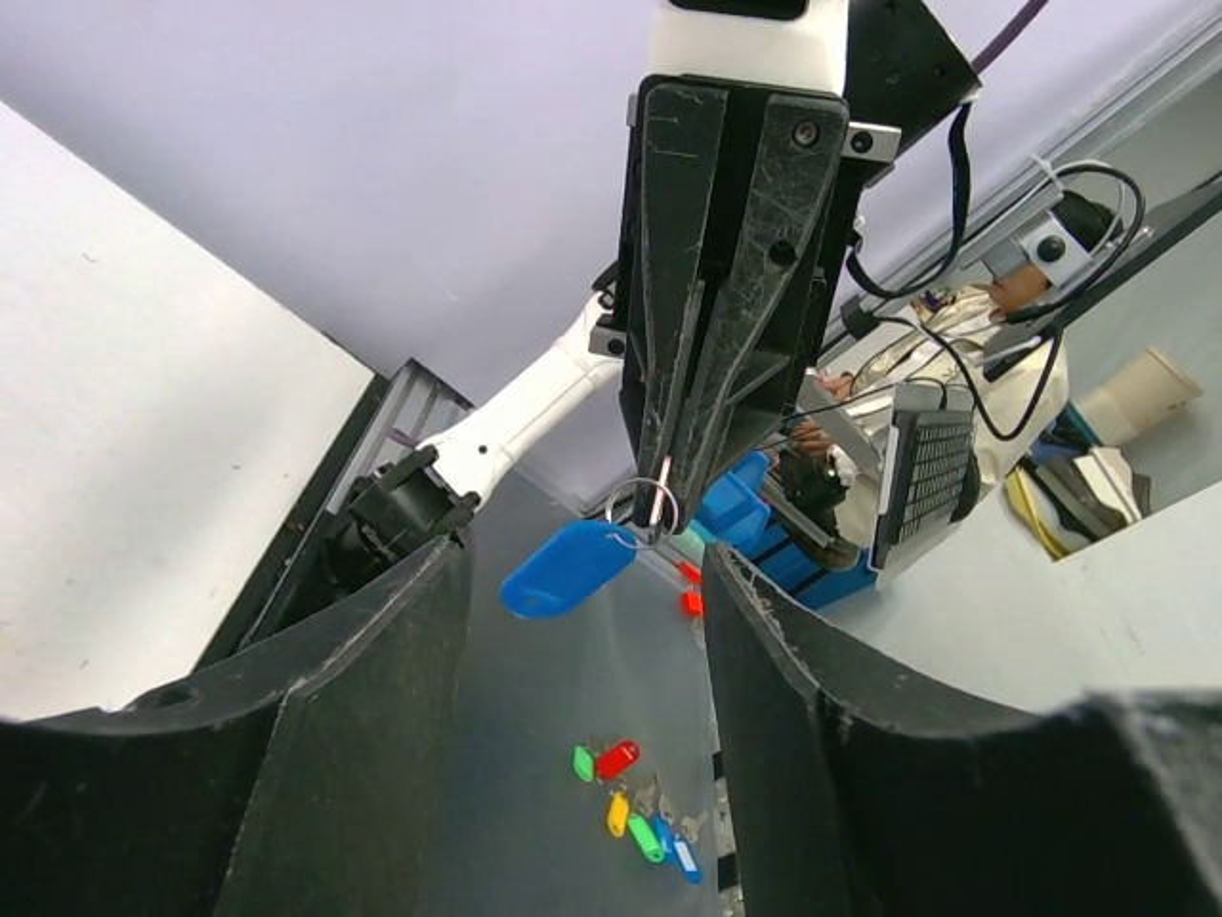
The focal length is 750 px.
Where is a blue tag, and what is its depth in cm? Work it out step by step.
Pixel: (587, 553)
Edge pixels: (546, 545), (591, 594)
Span in the image = √((591 - 546)² + (594 - 545)²) = 67 px
Physical span ≈ 1.7 cm
Distance from the camera = focal length · physical span / span in the image = 750 · 1.7 / 67 = 19.0 cm
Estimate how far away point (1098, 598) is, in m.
2.19
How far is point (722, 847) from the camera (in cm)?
76.8
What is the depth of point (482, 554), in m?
0.77
